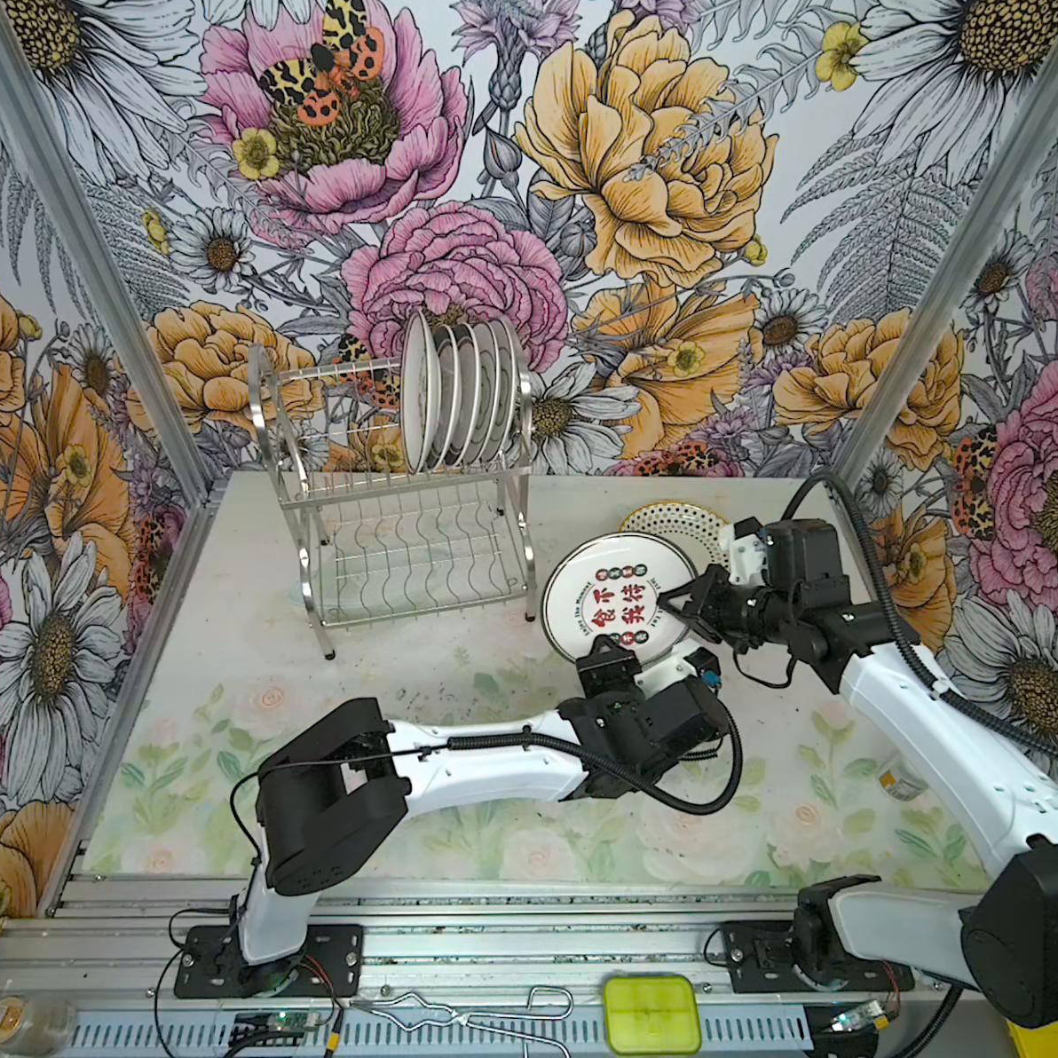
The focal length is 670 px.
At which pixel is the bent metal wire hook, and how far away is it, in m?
(408, 1009), 0.727 m
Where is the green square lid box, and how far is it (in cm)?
(646, 1015), 70.5 cm
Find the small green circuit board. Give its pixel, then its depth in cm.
(264, 1022), 72.0 cm
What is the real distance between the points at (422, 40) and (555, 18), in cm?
15.1
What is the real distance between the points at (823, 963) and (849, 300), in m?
0.875
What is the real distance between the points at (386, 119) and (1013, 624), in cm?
102.1
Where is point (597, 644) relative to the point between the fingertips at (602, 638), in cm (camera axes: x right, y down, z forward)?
-0.8, 0.5, -1.8
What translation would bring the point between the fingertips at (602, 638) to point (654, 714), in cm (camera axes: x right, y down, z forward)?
1.6, 4.2, -20.4
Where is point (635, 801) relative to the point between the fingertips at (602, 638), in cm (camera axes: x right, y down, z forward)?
5.1, 21.9, 5.1
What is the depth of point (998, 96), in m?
0.809
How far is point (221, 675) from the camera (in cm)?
99.3
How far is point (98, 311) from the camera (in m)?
0.959
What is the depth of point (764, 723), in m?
0.939
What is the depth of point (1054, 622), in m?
0.816
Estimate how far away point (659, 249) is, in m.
0.951
